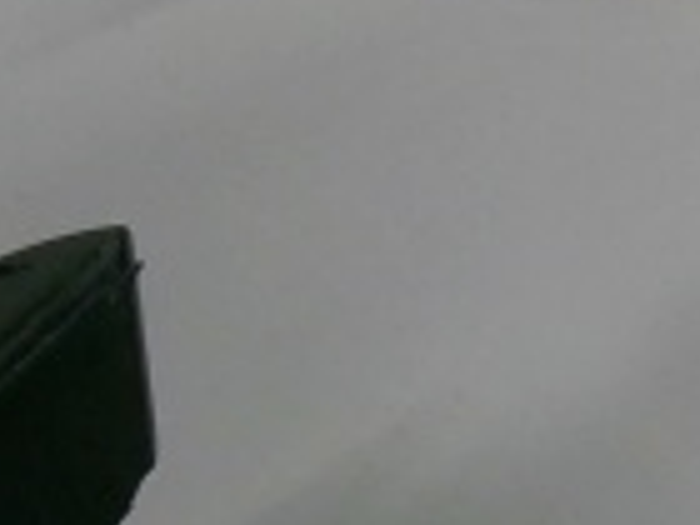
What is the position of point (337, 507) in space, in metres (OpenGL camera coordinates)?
(-0.001, -0.030, -0.136)

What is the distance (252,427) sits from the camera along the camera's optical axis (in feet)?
0.466

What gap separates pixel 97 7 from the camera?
0.183 m

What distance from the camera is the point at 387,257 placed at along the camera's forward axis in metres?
0.155

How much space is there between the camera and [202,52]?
0.581ft

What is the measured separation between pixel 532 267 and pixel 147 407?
72 millimetres

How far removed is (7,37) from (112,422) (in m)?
0.106

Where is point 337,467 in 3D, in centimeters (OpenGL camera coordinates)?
(-0.1, -2.5, -13.9)

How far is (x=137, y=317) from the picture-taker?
9.6cm

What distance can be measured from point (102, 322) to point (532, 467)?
0.222 feet

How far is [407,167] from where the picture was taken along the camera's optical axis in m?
0.164

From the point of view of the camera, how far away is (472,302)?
0.151 metres

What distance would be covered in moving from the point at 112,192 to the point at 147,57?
0.026 metres

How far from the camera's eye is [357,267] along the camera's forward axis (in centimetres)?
15.4

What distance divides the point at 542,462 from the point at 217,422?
4.1 cm

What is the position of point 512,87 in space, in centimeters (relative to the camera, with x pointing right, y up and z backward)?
(2.6, 2.8, -17.2)

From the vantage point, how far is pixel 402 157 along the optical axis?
16.5cm
